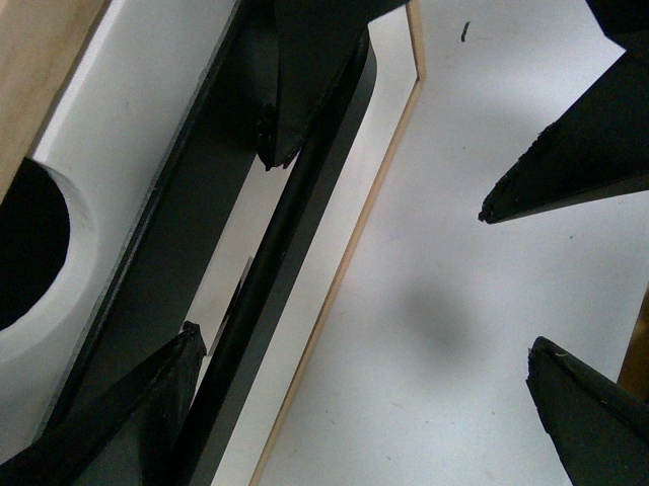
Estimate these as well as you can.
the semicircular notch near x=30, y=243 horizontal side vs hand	Left.
